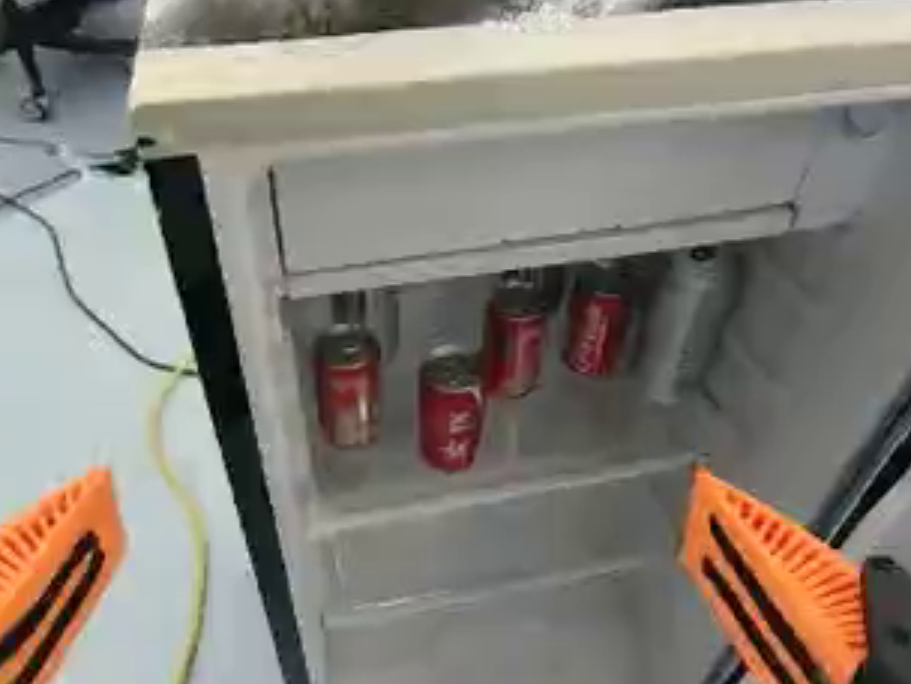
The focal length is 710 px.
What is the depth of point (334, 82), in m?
0.257
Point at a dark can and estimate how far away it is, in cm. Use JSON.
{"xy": [346, 352], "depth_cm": 58.9}
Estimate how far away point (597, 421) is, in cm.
67.6
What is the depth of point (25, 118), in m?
2.006
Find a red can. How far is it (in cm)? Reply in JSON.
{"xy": [451, 412], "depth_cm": 57.4}
